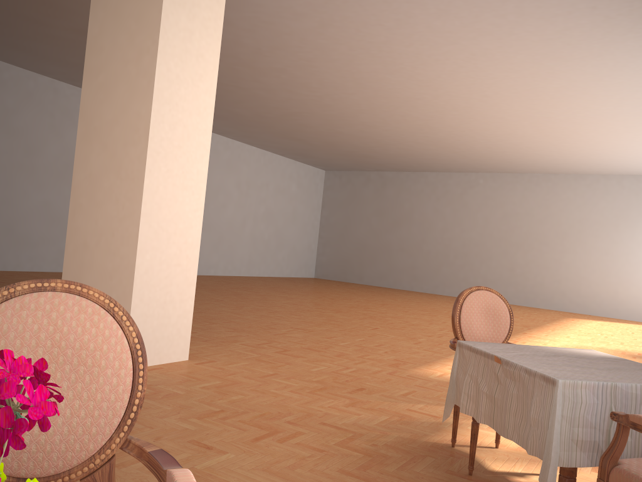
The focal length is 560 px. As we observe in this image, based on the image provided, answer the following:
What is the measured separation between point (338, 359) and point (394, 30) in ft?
14.4

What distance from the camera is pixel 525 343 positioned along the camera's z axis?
8.09 metres

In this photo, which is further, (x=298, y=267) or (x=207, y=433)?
(x=298, y=267)

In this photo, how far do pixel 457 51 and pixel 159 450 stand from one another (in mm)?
7666

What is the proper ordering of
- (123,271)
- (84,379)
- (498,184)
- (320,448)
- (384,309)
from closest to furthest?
1. (84,379)
2. (320,448)
3. (123,271)
4. (384,309)
5. (498,184)

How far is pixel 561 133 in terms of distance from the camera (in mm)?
11720

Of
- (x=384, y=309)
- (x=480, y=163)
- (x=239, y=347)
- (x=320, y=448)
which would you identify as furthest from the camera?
(x=480, y=163)

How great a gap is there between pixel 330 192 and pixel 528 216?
707 centimetres

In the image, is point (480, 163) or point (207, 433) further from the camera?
point (480, 163)

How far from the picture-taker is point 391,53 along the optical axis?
8.11 metres

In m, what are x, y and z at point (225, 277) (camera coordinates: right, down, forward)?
(-2.74, 0.84, 15.93)

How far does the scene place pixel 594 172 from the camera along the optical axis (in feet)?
51.1

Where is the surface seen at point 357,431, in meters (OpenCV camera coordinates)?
(0.22, 1.09, 3.30)

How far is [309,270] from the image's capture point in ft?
66.8

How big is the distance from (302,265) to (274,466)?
1730 centimetres

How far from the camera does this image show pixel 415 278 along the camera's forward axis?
18.5 m

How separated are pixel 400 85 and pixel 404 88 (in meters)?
0.21

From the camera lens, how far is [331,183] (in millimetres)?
20502

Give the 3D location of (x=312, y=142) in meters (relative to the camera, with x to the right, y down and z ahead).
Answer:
(-0.23, -2.93, 15.42)

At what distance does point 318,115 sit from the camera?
40.4ft

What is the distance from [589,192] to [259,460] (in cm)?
1569

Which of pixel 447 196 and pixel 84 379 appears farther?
pixel 447 196

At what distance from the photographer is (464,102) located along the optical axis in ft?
33.4
